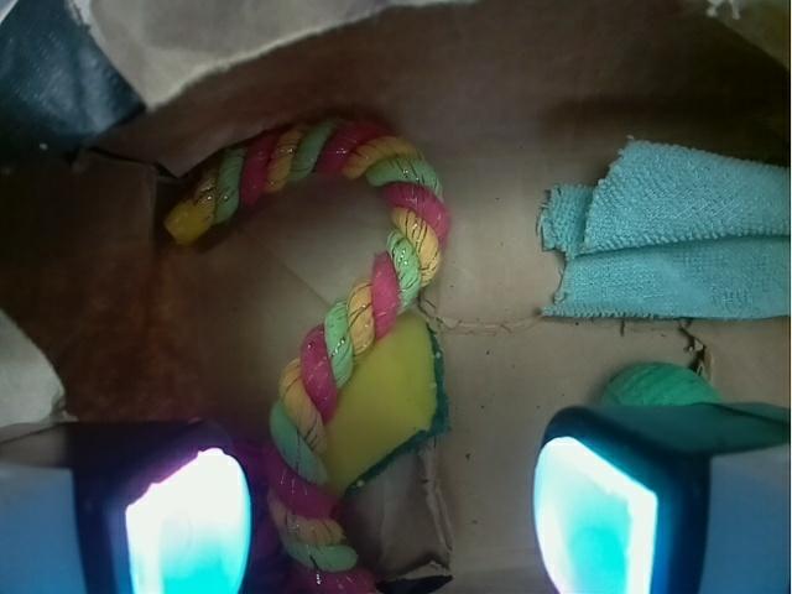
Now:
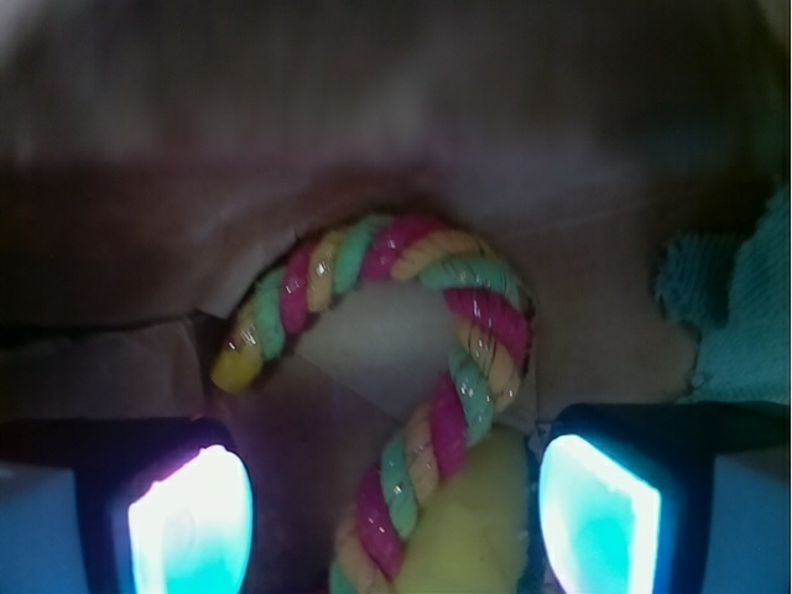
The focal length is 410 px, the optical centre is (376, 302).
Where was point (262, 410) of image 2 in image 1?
[204, 273]
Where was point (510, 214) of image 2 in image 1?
[442, 145]
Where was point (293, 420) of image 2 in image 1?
[231, 287]
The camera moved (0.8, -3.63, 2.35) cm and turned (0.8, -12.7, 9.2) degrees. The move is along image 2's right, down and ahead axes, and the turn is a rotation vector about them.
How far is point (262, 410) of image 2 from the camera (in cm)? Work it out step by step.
Match in image 1: (204, 273)
Lens distortion: small
Corrected for the turn = (204, 273) rotated by (-0.8, 12.7, -9.2) degrees = (301, 299)
Shift in y = 299 - 410 = -111 px
Pixels from centre = 299 - 302 = -3 px
Depth = (focal length · move down - pixels from centre · move ahead) / shift = (410 · (-3.63) - (-3) · 2.35) / (-111) = (-1488.3 - (-7.05)) / (-111) = -1481.25 / (-111) = 13.3 cm
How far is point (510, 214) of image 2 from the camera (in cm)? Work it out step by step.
Match in image 1: (442, 145)
Lens distortion: small
Corrected for the turn = (442, 145) rotated by (-0.8, 12.7, -9.2) degrees = (512, 127)
Shift in y = 127 - 214 = -87 px
Pixels from centre = 127 - 302 = -175 px
Depth = (focal length · move down - pixels from centre · move ahead) / shift = (410 · (-3.63) - (-175) · 2.35) / (-87) = (-1488.3 - (-411.25)) / (-87) = -1077.05 / (-87) = 12.4 cm
